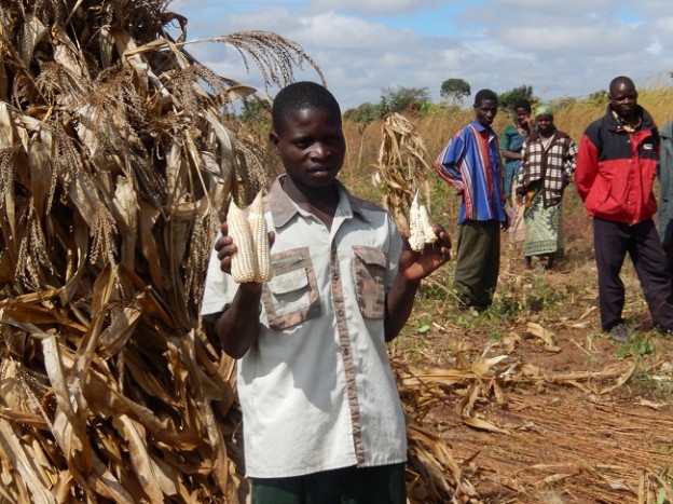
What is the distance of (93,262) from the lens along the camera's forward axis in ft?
9.64

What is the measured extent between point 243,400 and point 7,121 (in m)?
1.24

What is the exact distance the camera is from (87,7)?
11.1 feet

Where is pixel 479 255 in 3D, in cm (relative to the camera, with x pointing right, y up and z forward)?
(106, -2, 714)

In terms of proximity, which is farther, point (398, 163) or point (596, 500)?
point (398, 163)

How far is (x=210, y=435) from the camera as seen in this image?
3059 millimetres

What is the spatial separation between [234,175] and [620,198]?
3678mm

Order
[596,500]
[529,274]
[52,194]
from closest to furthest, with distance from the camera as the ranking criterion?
[52,194] → [596,500] → [529,274]

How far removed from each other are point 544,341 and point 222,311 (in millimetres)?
4608

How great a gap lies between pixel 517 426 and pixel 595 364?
1480mm

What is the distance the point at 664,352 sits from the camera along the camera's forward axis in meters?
6.22

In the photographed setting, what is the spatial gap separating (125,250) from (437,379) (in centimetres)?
227

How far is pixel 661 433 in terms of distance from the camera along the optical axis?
481 cm

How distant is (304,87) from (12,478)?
1605 mm

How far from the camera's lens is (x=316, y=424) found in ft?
7.39

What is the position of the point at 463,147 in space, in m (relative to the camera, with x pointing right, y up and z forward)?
(0.92, 0.76, 6.95)

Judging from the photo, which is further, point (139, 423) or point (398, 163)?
point (398, 163)

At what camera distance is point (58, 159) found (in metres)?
2.95

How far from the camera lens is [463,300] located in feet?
24.2

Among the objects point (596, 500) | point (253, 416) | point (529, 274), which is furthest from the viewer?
point (529, 274)

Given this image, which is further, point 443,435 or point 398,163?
point 398,163

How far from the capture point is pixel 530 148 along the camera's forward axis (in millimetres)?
8852

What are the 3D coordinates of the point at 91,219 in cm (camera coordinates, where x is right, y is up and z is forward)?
(-76, 10, 296)
